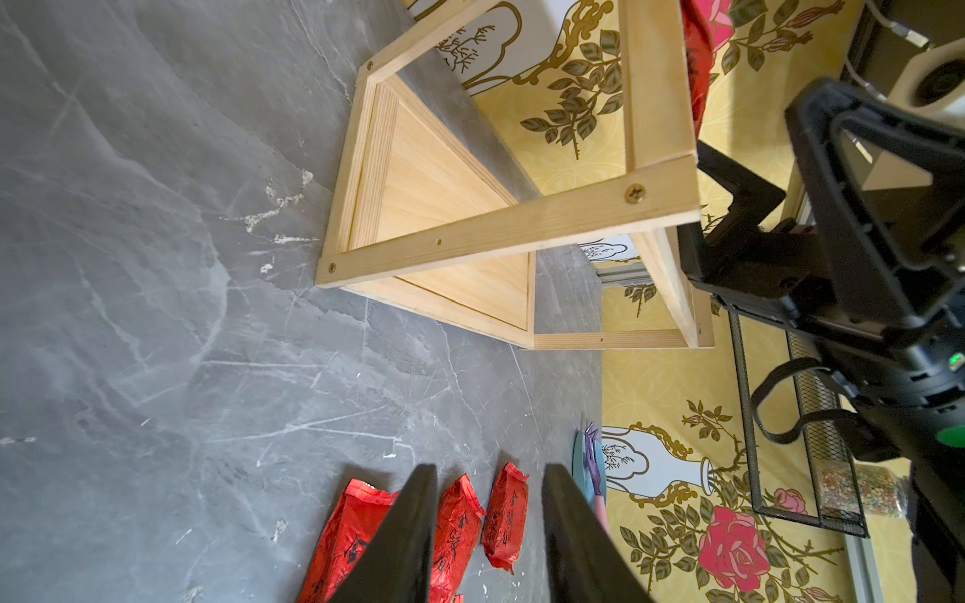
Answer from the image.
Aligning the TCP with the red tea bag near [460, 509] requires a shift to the left.
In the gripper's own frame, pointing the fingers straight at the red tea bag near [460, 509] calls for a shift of 2.2cm to the left and 21.8cm down.
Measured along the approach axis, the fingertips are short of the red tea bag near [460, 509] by 12.9cm.
